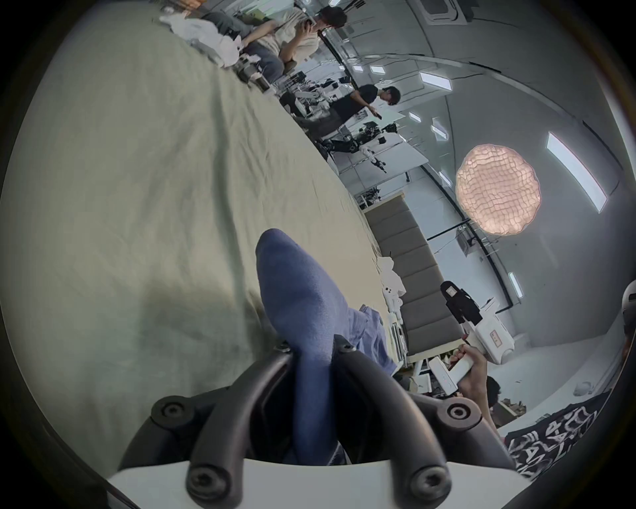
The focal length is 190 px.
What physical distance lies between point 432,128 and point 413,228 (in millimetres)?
7669

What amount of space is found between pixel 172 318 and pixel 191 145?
192mm

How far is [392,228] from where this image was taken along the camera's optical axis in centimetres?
131.8

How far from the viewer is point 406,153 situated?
2.88 metres

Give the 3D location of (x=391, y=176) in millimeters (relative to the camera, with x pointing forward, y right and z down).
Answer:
(2789, 1212, -1295)

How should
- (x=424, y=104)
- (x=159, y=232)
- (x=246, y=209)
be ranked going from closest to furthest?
(x=159, y=232) → (x=246, y=209) → (x=424, y=104)

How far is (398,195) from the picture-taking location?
4.595 feet

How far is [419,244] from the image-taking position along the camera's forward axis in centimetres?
115.8

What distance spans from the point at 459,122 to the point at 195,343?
7.95m

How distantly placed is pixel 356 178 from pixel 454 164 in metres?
6.28

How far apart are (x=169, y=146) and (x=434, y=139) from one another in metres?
9.54

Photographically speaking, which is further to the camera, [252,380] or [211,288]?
[211,288]

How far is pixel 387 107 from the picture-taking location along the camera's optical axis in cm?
454.7

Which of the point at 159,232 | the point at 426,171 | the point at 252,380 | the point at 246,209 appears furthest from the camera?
the point at 426,171

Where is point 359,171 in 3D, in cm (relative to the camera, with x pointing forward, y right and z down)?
(336.7, 79.3, -163.1)

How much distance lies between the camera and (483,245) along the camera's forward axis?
5.03m

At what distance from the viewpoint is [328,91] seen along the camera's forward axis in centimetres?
283.4

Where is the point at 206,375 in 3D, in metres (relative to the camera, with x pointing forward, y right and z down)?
(0.102, -0.081, 0.087)

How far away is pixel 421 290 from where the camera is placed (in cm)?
103.9

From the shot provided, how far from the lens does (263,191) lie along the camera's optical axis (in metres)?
0.28

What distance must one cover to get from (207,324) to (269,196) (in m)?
0.23

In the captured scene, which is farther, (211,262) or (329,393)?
(211,262)
